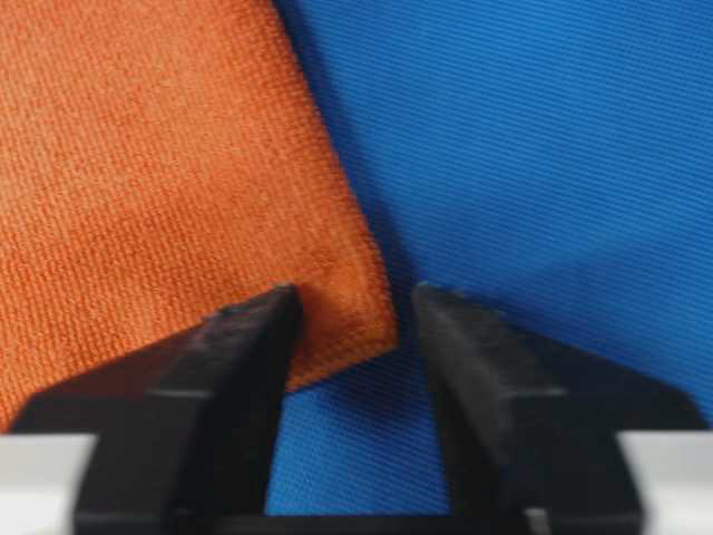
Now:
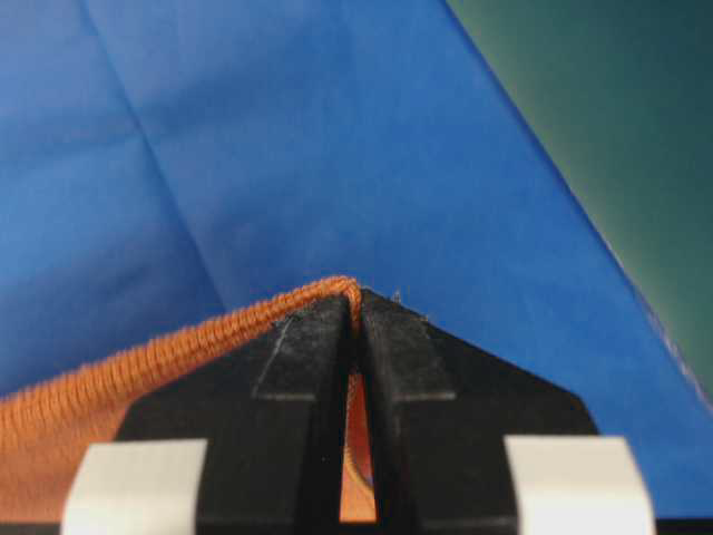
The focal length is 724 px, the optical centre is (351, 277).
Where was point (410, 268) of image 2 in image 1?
out of view
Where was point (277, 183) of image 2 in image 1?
out of view
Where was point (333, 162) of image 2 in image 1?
out of view
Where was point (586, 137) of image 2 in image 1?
out of view
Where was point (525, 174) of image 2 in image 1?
out of view
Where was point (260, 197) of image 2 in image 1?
out of view
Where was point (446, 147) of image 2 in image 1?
out of view
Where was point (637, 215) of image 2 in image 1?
out of view
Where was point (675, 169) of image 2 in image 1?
out of view
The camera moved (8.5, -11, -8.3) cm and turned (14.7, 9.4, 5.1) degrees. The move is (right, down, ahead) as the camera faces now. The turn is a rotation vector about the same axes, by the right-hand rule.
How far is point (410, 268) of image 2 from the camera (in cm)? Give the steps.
Match in image 1: out of view, so can't triangulate
Estimated depth ≈ 31.4 cm
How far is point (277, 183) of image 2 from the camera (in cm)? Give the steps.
Match in image 1: out of view, so can't triangulate
Estimated depth ≈ 32.3 cm
